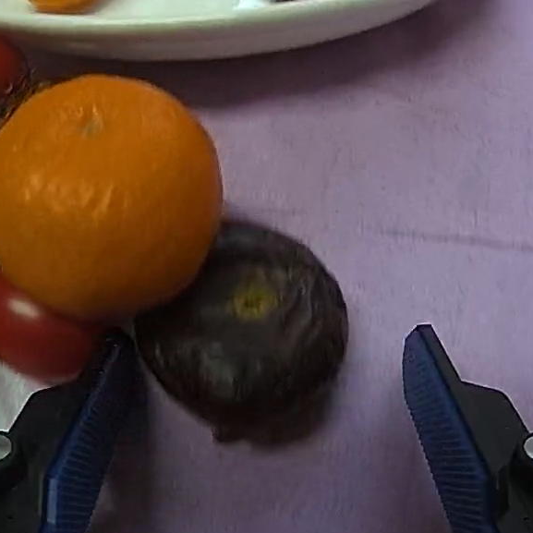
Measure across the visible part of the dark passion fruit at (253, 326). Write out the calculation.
Physical span ~ 4.0 cm
Opposite edges: (184, 404), (316, 257)
Apparent span = sqrt((316 - 184)**2 + (404 - 257)**2) = 198 px
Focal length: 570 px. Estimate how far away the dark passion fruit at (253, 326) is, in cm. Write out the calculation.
Depth = focal length * physical span / apparent span = 570 * 4.0 / 198 = 11.5 cm
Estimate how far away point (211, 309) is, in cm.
10.8
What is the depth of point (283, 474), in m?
0.109
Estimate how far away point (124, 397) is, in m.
0.110
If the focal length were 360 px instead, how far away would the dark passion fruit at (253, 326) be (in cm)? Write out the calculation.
Depth = focal length * physical span / apparent span = 360 * 4.0 / 198 = 7.3 cm
